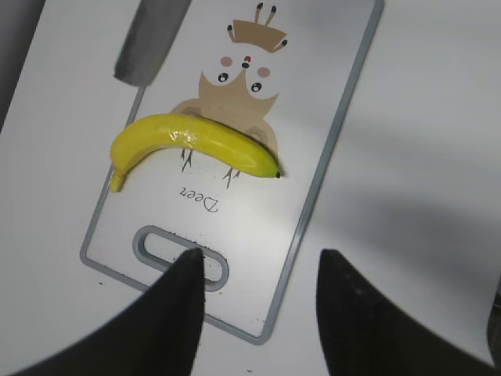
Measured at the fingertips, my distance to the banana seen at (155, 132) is 11.3 inches.
